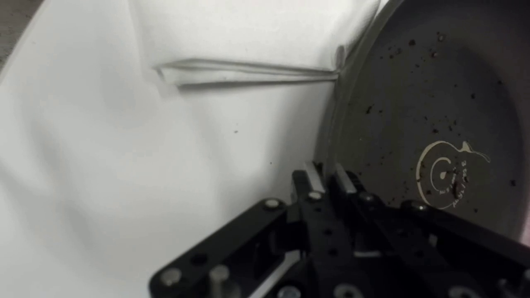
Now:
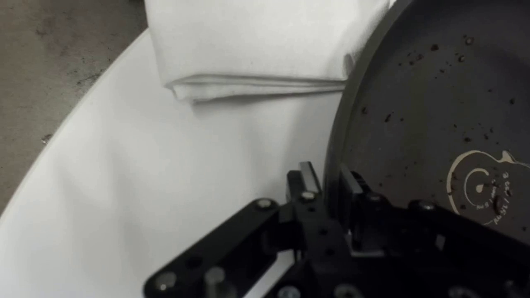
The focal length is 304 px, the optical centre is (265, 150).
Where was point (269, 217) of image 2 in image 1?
on the gripper
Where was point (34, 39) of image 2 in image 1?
out of view
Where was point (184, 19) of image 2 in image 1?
out of view
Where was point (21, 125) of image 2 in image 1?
out of view
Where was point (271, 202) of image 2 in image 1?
on the gripper
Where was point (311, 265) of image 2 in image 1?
on the gripper
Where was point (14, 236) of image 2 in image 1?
out of view
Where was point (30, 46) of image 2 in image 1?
out of view
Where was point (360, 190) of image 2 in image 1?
on the gripper
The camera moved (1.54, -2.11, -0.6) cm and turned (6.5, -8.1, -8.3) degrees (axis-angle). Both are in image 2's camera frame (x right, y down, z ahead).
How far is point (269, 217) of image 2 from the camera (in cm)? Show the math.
In image 1: it moves with the camera, so can't triangulate
Depth ≈ 11.3 cm
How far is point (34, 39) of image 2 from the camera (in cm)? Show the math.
In image 1: out of view, so can't triangulate
Depth ≈ 76.2 cm
